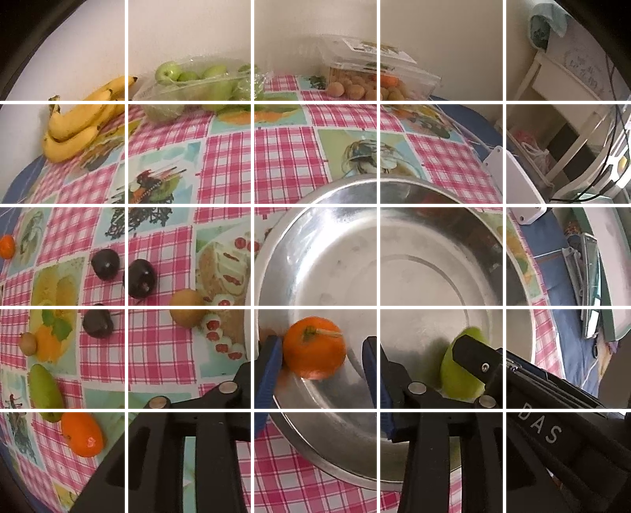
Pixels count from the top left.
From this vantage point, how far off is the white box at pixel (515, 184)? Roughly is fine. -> 23 cm
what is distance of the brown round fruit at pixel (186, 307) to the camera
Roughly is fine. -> 13 cm
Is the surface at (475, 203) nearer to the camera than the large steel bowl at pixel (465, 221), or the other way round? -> the large steel bowl at pixel (465, 221)
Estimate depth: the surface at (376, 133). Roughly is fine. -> 25 cm
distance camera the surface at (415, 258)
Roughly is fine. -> 19 cm
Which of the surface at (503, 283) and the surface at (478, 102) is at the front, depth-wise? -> the surface at (503, 283)
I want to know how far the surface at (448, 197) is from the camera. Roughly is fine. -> 18 cm
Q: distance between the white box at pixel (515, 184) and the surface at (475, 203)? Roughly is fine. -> 9 cm
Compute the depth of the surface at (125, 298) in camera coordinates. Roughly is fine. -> 15 cm
